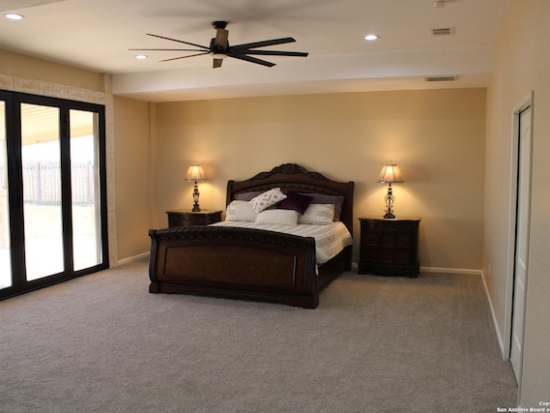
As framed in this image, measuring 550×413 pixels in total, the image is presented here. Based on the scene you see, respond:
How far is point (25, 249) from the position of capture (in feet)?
17.6

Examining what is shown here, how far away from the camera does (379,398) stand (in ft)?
9.59

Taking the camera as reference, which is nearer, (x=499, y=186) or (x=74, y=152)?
(x=499, y=186)

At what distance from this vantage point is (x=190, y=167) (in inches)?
283

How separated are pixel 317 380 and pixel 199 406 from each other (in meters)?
0.81

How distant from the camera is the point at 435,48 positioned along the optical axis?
17.2 ft

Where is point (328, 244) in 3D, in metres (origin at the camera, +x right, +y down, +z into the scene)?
(0.60, 0.42, 5.38)

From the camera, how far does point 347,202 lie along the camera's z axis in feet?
21.5

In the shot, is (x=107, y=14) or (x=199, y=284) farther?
(x=199, y=284)

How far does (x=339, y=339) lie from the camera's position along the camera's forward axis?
3931 millimetres

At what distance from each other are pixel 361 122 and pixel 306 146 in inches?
32.5

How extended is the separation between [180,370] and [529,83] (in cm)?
286

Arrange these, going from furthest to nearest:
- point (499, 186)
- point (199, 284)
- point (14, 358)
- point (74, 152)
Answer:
point (74, 152), point (199, 284), point (499, 186), point (14, 358)

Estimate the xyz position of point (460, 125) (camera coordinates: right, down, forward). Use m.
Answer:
(2.40, -1.05, 6.20)

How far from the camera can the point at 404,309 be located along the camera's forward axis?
187 inches

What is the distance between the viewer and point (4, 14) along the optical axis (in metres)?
4.00

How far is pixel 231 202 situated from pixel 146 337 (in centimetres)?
312

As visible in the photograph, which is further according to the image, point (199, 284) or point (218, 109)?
point (218, 109)

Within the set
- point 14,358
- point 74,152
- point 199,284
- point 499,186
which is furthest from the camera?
point 74,152

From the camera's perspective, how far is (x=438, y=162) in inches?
248

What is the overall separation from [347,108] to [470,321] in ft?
11.1

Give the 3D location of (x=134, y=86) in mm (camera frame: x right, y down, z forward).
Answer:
(-1913, -1635, 6510)

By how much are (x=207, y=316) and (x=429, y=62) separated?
3.60m
